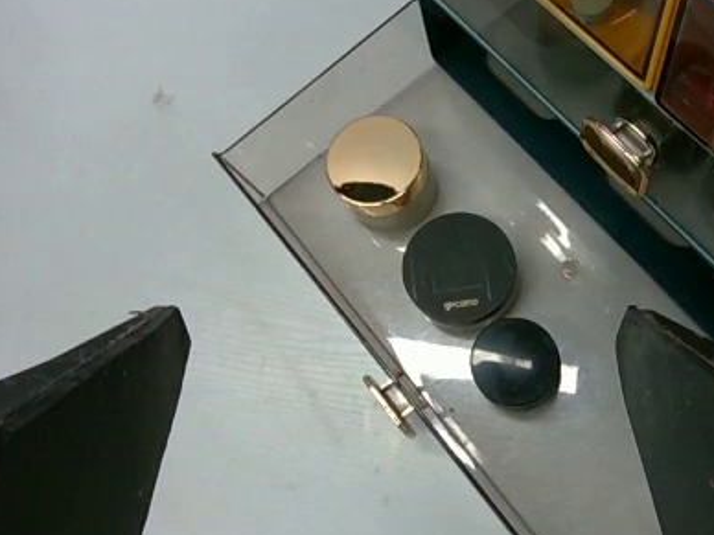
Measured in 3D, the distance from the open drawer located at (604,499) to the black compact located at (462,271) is 14 centimeters.
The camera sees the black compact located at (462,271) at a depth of 39 centimeters.
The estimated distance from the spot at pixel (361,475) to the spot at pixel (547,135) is 23 centimeters.
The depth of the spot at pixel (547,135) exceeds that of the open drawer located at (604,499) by 6 centimeters.
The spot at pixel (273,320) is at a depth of 44 centimeters.
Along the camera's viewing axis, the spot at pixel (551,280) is 41 centimeters out.
